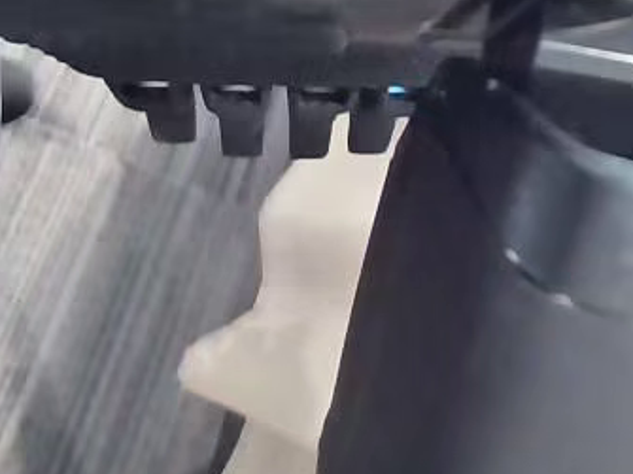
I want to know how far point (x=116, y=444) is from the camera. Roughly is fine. 24 in
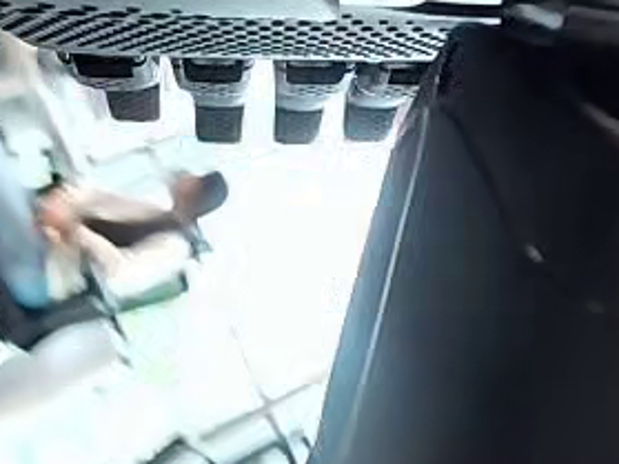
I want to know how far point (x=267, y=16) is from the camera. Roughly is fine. 3 in
